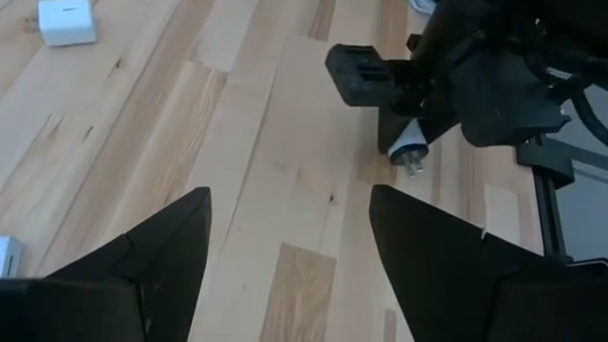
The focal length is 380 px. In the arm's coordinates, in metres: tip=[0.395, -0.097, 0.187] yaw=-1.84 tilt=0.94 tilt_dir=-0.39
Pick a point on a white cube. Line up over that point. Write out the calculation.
White cube: at (65, 14)
Going straight down, the gripper lands at: (233, 309)
Error right in the picture ≈ -0.170 m
Error up in the picture ≈ 0.237 m
Picture right, in the arm's axes = (cos(yaw), sin(yaw)) = (cos(-1.84), sin(-1.84)) = (-0.266, -0.964)
Picture up, in the arm's axes = (-sin(yaw), cos(yaw)) = (0.964, -0.266)
Move = error right × picture right + error up × picture up = -0.170 × (-0.266, -0.964) + 0.237 × (0.964, -0.266) = (0.274, 0.101) m
New position = tip + move = (0.395, -0.097) + (0.274, 0.101) = (0.669, 0.004) m
Distance to move = √(0.274² + 0.101²) = 0.292 m
Lined up to begin with (within 0.02 m)? 0.292 ≥ 0.02, so no
